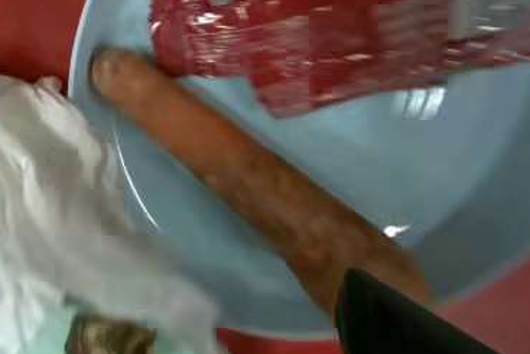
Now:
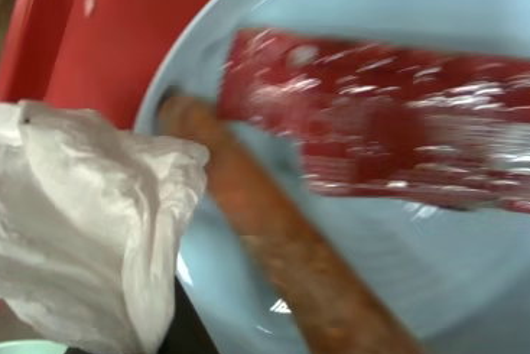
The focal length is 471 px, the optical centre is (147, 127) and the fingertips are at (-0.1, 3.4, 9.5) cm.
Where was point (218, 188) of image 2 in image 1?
[166, 138]
